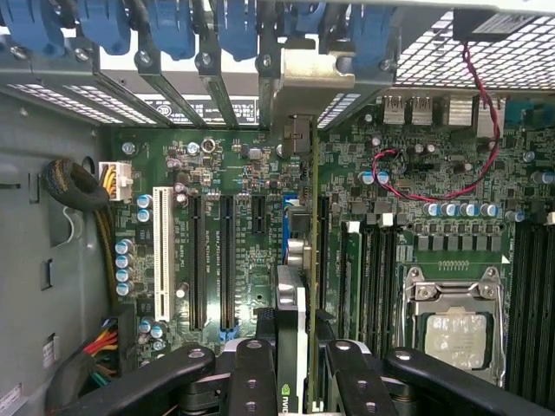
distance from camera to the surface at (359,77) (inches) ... 5
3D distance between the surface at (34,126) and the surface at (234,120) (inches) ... 4
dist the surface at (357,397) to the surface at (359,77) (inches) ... 4
